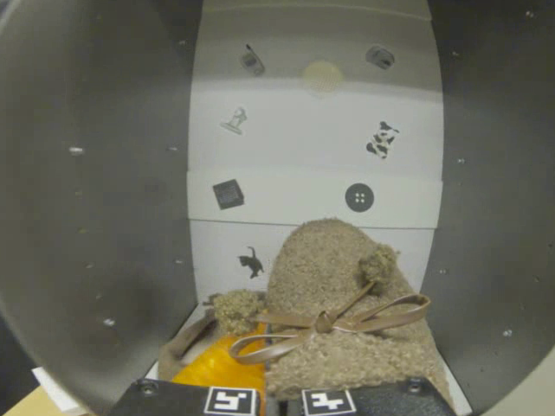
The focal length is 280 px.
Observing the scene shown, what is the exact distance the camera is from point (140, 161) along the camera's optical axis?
27.3 cm

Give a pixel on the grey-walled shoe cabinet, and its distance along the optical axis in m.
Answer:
[61,173], 0.168 m

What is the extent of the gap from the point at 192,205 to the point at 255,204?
0.301ft

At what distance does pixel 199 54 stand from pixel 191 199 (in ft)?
0.830

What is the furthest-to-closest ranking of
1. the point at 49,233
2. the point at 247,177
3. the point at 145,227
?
1. the point at 247,177
2. the point at 145,227
3. the point at 49,233

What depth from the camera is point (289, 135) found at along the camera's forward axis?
14.52 inches

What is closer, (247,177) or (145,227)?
(145,227)

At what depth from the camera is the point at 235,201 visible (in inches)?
15.32

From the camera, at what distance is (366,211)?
378 mm

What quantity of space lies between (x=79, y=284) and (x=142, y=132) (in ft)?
0.610

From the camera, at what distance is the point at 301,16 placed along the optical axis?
0.332m

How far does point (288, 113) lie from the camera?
364 millimetres

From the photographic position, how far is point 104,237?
0.724ft

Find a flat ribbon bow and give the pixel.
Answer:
(332, 322)

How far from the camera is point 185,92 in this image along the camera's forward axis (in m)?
0.350

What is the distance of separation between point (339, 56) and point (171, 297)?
44.3cm

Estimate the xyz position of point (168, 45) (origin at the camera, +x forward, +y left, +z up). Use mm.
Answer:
(281, 137, 235)

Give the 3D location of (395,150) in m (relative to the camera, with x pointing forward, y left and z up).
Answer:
(0.359, -0.162, 0.092)

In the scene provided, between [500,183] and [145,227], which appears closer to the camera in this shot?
[500,183]
